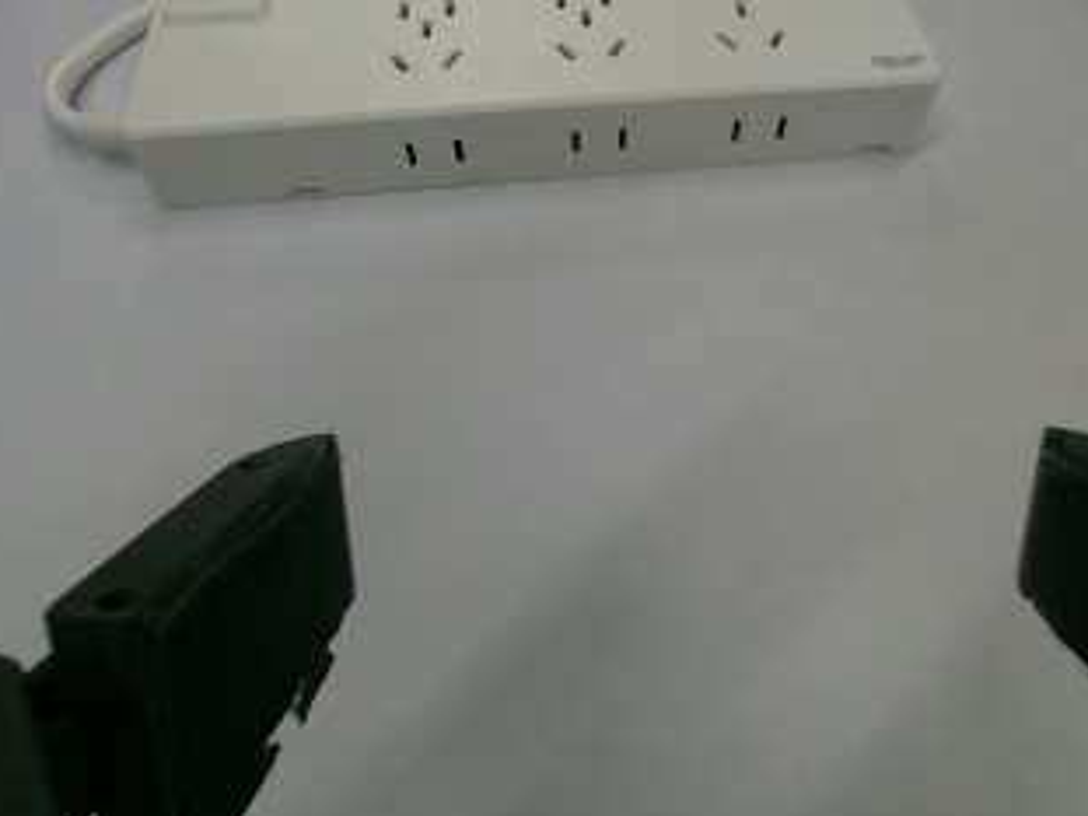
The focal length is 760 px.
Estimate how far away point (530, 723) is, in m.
0.144
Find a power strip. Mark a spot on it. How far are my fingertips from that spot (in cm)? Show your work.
Where the fingertips would meet: at (670, 471), depth ≈ 11.4 cm
Power strip: at (530, 89), depth ≈ 19.6 cm
Ahead = object depth - fingertip depth = 19.6 - 11.4 = 8.2 cm
Right of the fingertips ≈ -2.9 cm
Down from the fingertips ≈ -9.3 cm
Distance = √(ahead² + right² + down²) = √(8.2² + (-2.9)² + (-9.3)²) = 12.7 cm
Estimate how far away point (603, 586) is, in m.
0.157
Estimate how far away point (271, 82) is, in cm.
19.7
